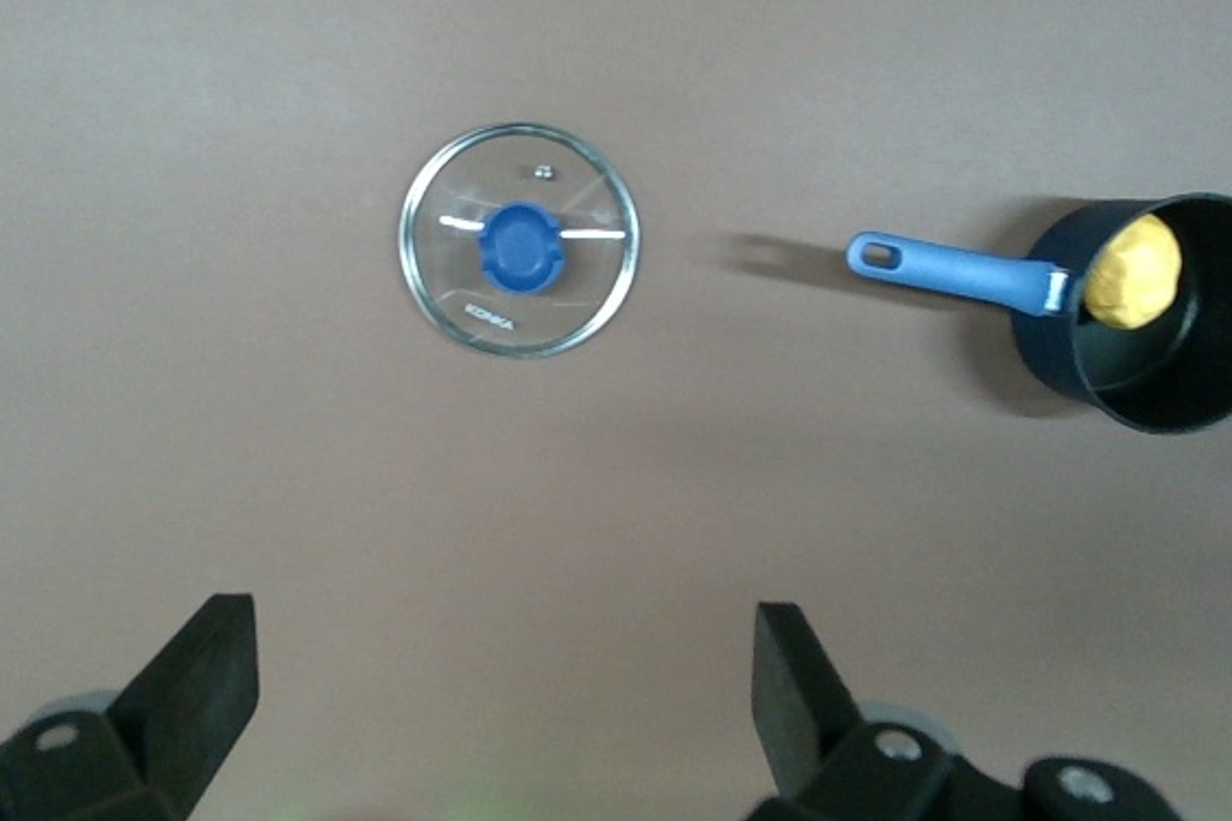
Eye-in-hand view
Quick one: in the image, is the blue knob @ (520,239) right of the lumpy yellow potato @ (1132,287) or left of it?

Left.

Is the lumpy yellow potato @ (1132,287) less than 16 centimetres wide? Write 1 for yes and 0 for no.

1

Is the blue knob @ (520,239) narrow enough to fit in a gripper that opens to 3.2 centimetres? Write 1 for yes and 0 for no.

0

